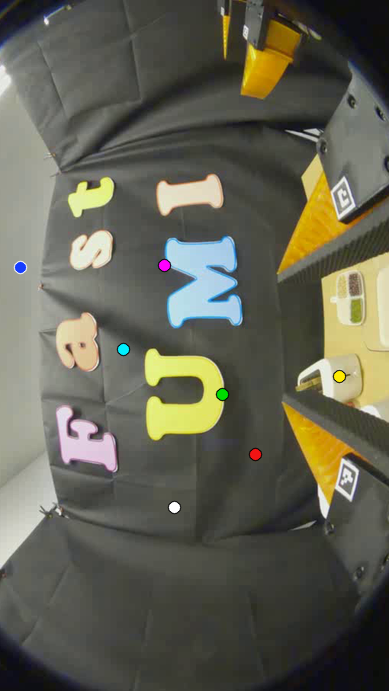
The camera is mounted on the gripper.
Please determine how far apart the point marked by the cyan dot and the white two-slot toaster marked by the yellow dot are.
88.1 centimeters

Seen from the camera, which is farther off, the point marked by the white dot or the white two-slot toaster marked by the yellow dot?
The point marked by the white dot

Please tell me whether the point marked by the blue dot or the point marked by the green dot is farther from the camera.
The point marked by the blue dot

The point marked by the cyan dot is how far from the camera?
94.2 centimeters

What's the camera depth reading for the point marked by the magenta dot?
93.6 centimeters

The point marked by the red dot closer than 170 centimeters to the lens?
Yes

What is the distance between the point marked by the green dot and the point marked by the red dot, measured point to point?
31.5 centimeters

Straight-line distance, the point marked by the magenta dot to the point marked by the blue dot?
202.6 centimeters

